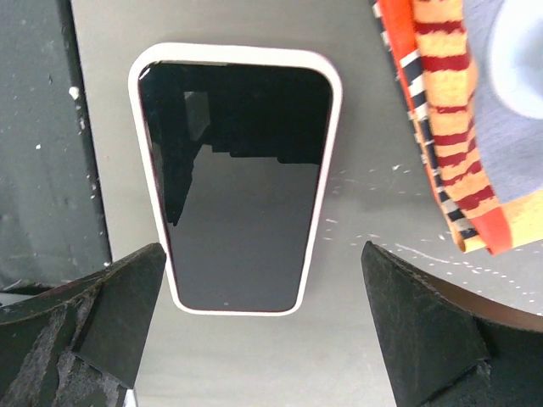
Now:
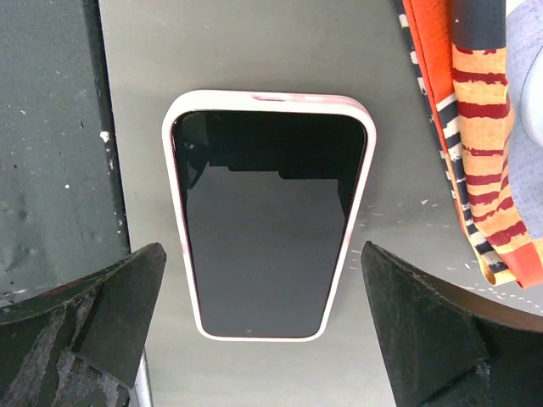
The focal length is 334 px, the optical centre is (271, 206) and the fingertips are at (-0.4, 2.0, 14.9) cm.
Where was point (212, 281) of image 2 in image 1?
[186, 249]
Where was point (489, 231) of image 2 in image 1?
[458, 196]
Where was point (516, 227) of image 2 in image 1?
[484, 191]
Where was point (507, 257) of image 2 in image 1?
[476, 222]
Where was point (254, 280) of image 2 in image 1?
[228, 249]
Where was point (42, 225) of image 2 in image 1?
[14, 188]
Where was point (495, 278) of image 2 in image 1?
[466, 245]
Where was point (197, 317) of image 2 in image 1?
[173, 289]
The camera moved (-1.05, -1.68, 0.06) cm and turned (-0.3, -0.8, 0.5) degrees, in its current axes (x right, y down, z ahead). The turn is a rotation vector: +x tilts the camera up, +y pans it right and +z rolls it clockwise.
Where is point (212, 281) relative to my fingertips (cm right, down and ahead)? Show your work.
Match in image 1: (186, 249)
Lens distortion: small
Corrected for the turn = (186, 249) rotated by (0.3, 0.8, -0.5) degrees = (191, 248)
Disparity in y = 248 − 281 = -33 px
Pixels from centre = 248 − 206 = 42 px
Depth = (focal length × move down − pixels from centre × move ahead) ÷ disparity = (334 × (-1.68) − 42 × 0.06) ÷ (-33) = (-561.12 − 2.52) ÷ (-33) = -563.64 ÷ (-33) = 17.1 cm
Right of the camera = (x − centre x) × depth ÷ focal length = (212 − 271) × 17.1 ÷ 334 = -3.0 cm
Down from the camera = (y − centre y) × depth ÷ focal length = (281 − 206) × 17.1 ÷ 334 = 3.8 cm
Offset = (right, down, depth) − fingertips = (-3.0, 3.8, 17.1) − (-0.4, 2.0, 14.9) = (-2.6, 1.8, 2.2) cm
Would the fingertips close on that exact spot? no
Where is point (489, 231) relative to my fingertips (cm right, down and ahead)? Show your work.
Match in image 1: (458, 196)
Lens distortion: small
Corrected for the turn = (458, 196) rotated by (0.3, 0.8, -0.5) degrees = (464, 192)
Disparity in y = 192 − 231 = -39 px
Pixels from centre = 192 − 206 = -14 px
Depth = (focal length × move down − pixels from centre × move ahead) ÷ disparity = (334 × (-1.68) − (-14) × 0.06) ÷ (-39) = (-561.12 − (-0.84)) ÷ (-39) = -560.28 ÷ (-39) = 14.4 cm
Right of the camera = (x − centre x) × depth ÷ focal length = (489 − 271) × 14.4 ÷ 334 = 9.4 cm
Down from the camera = (y − centre y) × depth ÷ focal length = (231 − 206) × 14.4 ÷ 334 = 1.1 cm
Offset = (right, down, depth) − fingertips = (9.4, 1.1, 14.4) − (-0.4, 2.0, 14.9) = (9.8, -0.9, -0.5) cm
Would the fingertips close on that exact spot? no
